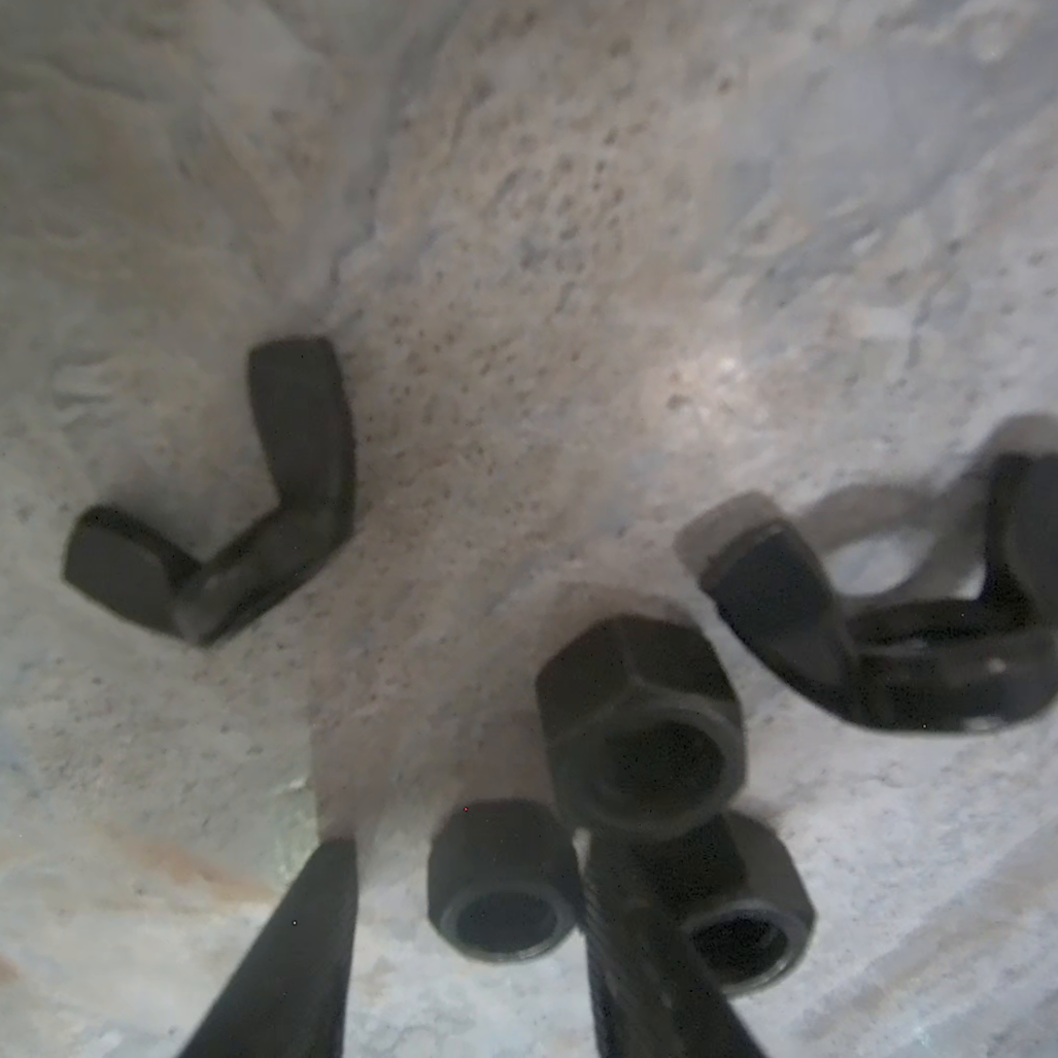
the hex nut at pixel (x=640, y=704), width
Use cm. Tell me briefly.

Measured across, the hex nut at pixel (x=640, y=704) comes to 2.1cm.

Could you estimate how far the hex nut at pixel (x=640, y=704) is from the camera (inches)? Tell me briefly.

The distance between the lens and the hex nut at pixel (x=640, y=704) is 2.8in.

